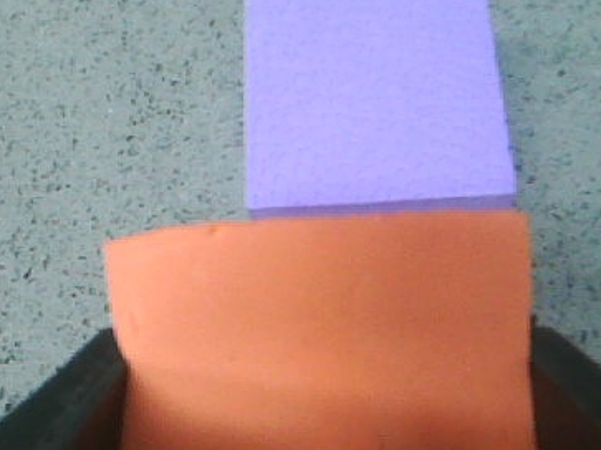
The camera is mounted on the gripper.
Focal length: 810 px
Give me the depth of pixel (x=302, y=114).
It's about 0.188 metres away.

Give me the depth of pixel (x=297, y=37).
It's about 0.197 metres away.

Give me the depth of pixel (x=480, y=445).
It's about 0.102 metres away.

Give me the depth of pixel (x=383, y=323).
It's about 0.105 metres away.

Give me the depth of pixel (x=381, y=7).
It's about 0.197 metres away.

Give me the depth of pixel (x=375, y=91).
It's about 0.188 metres away.

